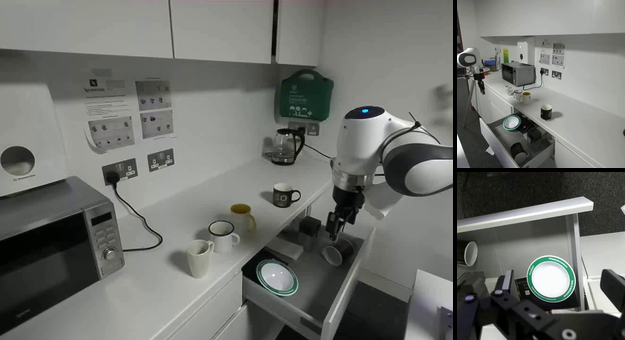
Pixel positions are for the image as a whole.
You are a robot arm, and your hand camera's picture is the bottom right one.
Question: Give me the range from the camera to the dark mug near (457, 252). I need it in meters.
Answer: 0.506 m

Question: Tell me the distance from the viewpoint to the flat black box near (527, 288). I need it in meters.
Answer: 0.616 m

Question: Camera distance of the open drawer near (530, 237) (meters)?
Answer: 0.548 m

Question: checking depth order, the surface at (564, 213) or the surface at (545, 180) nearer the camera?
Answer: the surface at (564, 213)

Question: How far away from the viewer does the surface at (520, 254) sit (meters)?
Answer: 0.578 m

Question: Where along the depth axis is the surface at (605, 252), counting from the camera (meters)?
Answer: 0.845 m

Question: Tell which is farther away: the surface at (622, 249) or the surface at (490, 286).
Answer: the surface at (622, 249)

